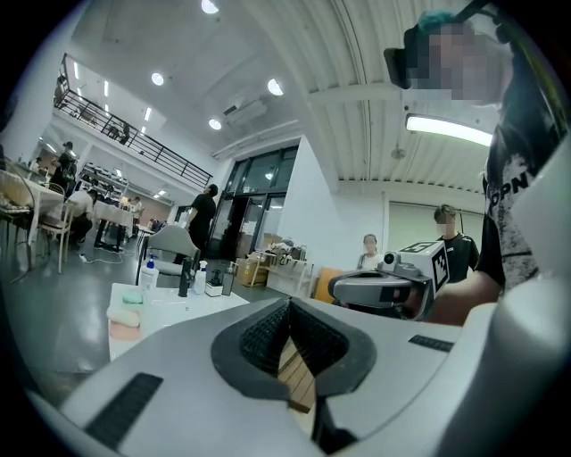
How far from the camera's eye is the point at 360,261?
1.639 meters

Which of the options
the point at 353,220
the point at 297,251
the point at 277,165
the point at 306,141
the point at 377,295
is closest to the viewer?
the point at 377,295

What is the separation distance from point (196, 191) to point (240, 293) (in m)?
5.318

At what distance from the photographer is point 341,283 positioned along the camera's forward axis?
5.62 inches

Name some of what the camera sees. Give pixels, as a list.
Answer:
- green bar (132, 297)
- pink bar (122, 330)

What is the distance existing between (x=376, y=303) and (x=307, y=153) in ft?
13.389

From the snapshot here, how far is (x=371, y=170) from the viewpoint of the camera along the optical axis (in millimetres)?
2152

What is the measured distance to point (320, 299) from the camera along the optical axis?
2248mm

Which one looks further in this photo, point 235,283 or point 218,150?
point 218,150

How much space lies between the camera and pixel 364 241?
5.208ft

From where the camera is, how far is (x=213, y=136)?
4831mm

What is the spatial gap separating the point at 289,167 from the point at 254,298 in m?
3.932

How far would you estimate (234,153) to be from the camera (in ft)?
17.585

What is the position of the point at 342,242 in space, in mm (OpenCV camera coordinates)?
(1063, 223, 2526)

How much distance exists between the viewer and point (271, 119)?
3951mm

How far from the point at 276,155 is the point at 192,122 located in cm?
395.7

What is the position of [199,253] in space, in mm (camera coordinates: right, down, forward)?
(-818, 205, 1110)

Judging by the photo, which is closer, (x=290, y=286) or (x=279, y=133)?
(x=290, y=286)
